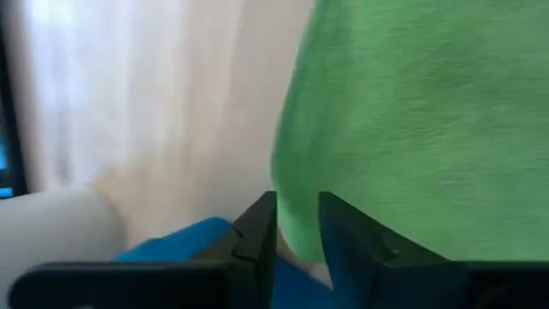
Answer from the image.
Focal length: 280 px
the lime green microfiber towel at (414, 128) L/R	right
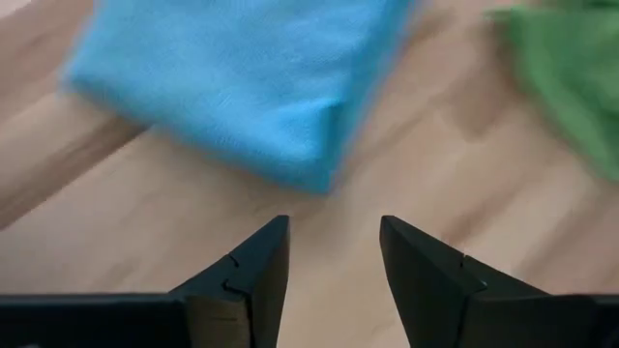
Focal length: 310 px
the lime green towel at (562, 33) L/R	right
